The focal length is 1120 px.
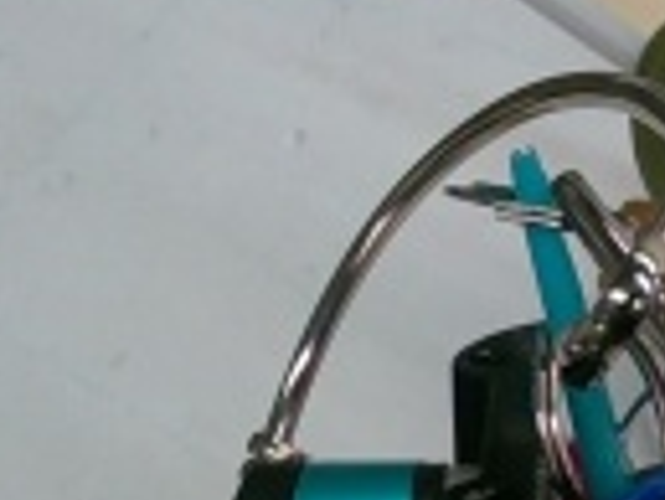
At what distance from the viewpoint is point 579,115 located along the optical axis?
1.260 feet

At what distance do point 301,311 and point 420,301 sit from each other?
40 mm

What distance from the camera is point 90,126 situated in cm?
45.7

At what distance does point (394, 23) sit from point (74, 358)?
6.66 inches

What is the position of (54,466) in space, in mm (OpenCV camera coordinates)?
(-87, 70, 375)

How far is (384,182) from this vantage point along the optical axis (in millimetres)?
397

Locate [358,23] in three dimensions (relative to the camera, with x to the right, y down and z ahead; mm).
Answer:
(12, -85, 443)

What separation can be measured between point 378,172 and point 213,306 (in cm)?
7.3

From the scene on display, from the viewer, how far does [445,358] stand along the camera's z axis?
35.1 centimetres

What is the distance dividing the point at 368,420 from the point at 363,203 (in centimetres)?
8.3

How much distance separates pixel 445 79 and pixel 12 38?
7.50 inches

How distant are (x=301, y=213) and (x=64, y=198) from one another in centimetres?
9.6

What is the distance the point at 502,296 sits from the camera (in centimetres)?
35.6

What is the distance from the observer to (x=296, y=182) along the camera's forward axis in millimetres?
409

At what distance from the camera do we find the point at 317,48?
17.43 inches

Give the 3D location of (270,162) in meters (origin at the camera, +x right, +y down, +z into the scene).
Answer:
(-0.020, -0.031, 0.419)

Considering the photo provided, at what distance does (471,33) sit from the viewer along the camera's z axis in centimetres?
42.3

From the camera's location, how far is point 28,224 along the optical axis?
1.439 ft
